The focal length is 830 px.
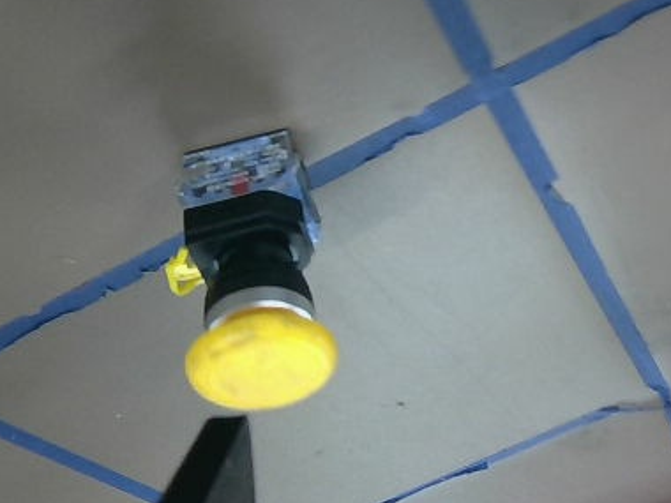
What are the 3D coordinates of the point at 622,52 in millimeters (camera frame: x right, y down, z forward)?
(88, -61, 244)

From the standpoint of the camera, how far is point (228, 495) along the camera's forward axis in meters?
0.134

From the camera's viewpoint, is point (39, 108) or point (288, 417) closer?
point (39, 108)

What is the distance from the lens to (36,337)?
31.2 centimetres

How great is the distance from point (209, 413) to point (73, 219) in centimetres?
13.0

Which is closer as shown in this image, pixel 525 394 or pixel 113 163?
pixel 113 163

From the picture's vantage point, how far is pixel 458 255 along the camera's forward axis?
0.309 m

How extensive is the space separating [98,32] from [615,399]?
1.037 feet

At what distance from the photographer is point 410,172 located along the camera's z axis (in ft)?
0.893

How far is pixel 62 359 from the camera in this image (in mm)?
323

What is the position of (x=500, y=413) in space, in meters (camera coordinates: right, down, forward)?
(0.083, 0.082, 0.410)

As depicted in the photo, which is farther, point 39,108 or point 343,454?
point 343,454

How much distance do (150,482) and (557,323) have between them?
20.4cm

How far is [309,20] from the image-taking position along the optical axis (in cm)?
22.3

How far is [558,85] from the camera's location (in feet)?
0.825

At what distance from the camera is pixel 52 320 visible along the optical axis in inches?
12.02

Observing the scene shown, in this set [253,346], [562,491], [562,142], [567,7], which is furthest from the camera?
[562,491]

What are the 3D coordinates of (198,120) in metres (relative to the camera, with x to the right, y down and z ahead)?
(-0.039, -0.038, 0.245)

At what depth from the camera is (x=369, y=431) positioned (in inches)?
15.83

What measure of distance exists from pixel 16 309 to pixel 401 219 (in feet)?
0.443

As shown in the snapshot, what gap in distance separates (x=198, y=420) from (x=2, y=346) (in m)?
0.092

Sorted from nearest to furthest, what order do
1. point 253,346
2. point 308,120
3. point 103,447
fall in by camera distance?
point 253,346 → point 308,120 → point 103,447

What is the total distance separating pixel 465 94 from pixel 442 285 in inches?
3.76
